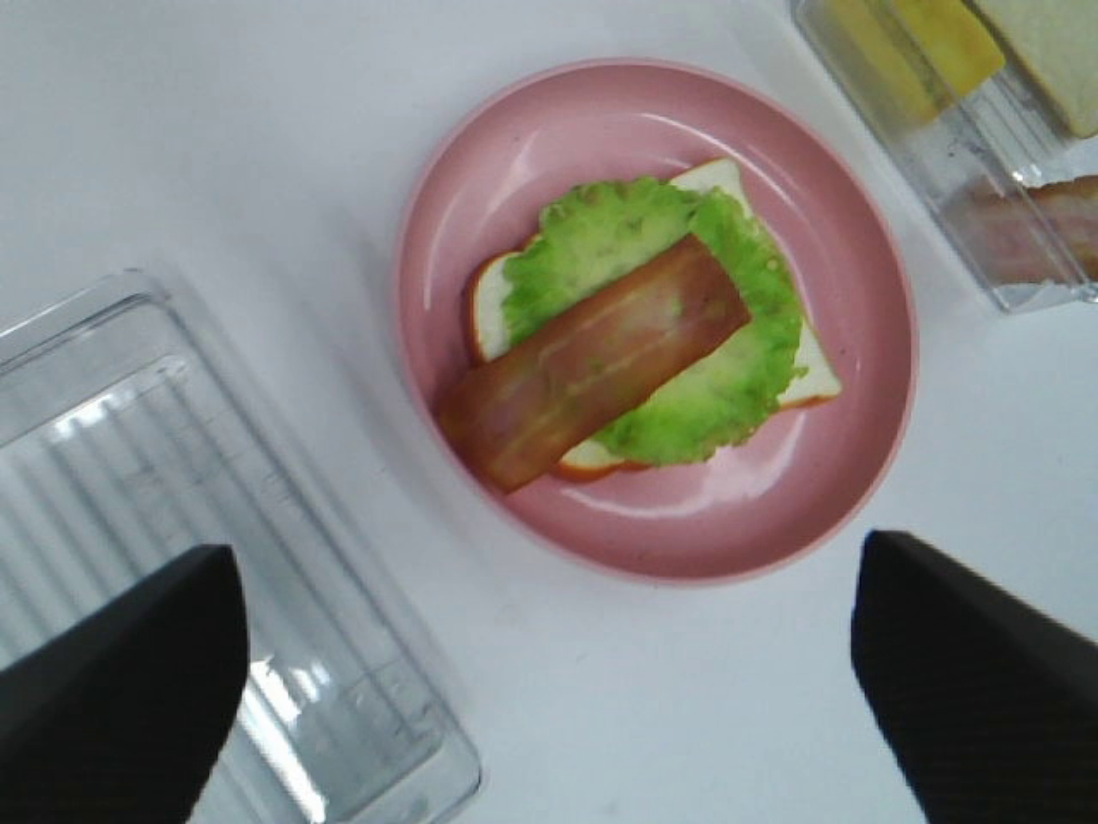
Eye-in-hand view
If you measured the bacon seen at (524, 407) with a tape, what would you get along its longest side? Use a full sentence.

A ruler laid along the bacon seen at (524, 407) would read about 4.8 inches.

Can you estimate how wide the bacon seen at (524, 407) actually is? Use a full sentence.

The width of the bacon seen at (524, 407) is 1.6 inches.

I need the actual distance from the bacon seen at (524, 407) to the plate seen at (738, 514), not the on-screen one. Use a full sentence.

The vector from the bacon seen at (524, 407) to the plate seen at (738, 514) has a length of 4.0 inches.

